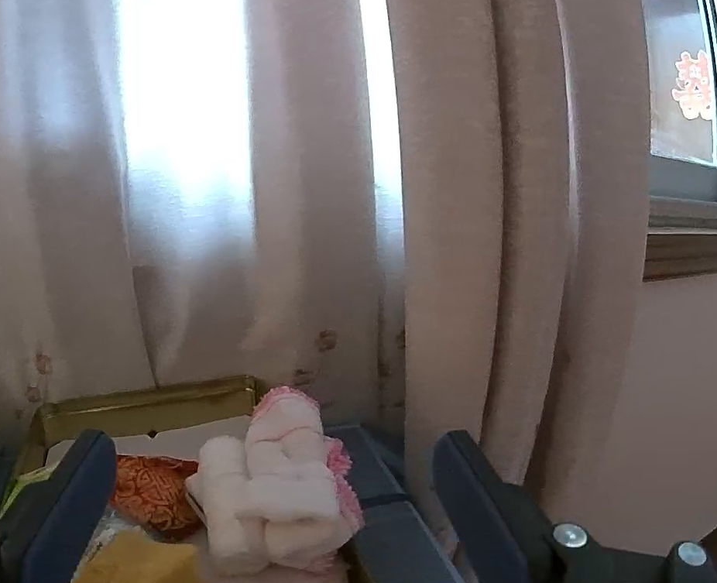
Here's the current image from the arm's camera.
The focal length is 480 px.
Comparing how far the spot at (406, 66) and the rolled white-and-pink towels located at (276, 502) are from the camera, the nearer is the rolled white-and-pink towels located at (276, 502).
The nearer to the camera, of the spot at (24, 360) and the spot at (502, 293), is the spot at (502, 293).
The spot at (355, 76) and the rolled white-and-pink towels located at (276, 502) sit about 277 mm from each other.
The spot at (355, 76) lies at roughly 316 mm from the camera.
